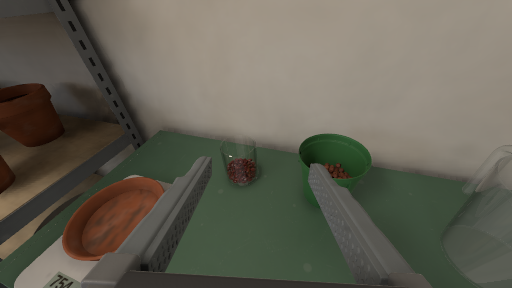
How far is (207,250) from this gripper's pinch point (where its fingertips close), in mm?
223

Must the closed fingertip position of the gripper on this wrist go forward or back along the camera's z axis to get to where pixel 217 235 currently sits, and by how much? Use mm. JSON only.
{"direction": "forward", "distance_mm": 165}

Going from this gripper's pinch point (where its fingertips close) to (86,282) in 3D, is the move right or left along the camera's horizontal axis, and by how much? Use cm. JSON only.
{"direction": "left", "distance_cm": 5.4}

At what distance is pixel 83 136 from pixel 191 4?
52.4cm

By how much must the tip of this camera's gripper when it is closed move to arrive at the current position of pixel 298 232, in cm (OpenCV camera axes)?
(6.6, 12.4, 16.0)

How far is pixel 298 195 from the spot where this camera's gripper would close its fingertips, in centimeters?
24.3

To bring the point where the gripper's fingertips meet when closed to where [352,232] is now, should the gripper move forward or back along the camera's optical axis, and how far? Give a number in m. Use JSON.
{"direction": "back", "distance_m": 0.076}

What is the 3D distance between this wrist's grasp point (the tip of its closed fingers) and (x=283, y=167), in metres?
0.285

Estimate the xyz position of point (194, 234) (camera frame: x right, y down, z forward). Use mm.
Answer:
(-104, 153, 336)

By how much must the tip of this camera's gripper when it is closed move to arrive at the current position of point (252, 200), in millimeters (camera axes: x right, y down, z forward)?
(-11, 87, 215)

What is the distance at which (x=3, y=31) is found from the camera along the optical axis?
0.577 meters

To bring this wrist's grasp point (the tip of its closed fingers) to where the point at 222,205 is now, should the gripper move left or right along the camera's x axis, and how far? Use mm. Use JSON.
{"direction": "left", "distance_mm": 67}

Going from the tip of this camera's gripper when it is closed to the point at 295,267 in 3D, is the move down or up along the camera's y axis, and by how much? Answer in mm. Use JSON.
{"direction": "down", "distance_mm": 157}

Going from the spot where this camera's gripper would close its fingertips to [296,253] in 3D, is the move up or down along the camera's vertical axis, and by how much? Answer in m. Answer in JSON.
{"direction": "down", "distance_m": 0.145}

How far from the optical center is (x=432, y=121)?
0.348 metres

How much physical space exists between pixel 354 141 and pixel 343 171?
61mm

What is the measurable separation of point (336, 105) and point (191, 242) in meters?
0.358

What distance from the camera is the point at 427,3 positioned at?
262 mm

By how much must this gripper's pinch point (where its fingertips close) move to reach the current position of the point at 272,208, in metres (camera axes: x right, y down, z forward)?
(0.026, 0.097, 0.198)

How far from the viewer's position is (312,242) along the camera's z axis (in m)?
0.313
